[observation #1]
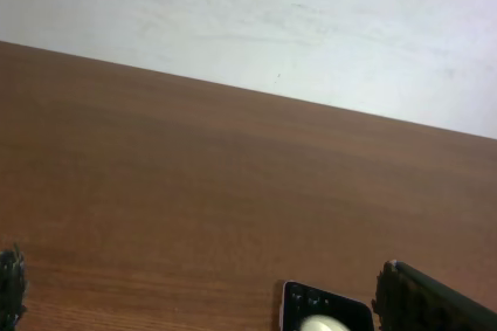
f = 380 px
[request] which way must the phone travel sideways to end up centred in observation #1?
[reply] left
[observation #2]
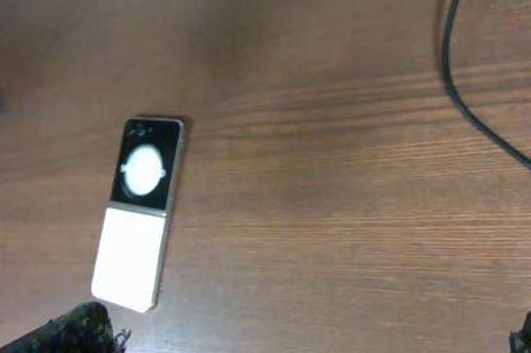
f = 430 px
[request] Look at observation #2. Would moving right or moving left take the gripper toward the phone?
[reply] left
